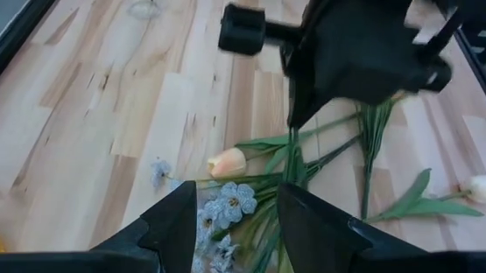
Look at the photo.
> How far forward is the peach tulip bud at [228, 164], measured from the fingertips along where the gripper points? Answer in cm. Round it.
20 centimeters
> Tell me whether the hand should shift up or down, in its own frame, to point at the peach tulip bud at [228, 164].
down
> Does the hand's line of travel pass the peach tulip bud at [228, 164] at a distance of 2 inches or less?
no
